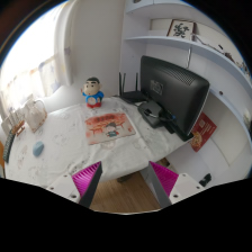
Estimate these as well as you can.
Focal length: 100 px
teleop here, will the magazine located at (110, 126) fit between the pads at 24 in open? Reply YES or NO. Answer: YES
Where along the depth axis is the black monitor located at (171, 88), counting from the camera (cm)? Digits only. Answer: 41.2
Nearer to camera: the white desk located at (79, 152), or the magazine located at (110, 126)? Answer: white desk
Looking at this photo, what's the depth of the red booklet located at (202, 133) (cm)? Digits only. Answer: 53.4
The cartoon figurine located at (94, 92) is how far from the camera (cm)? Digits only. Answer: 58.1
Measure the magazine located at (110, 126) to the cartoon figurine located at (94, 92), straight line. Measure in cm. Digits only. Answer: 24.2
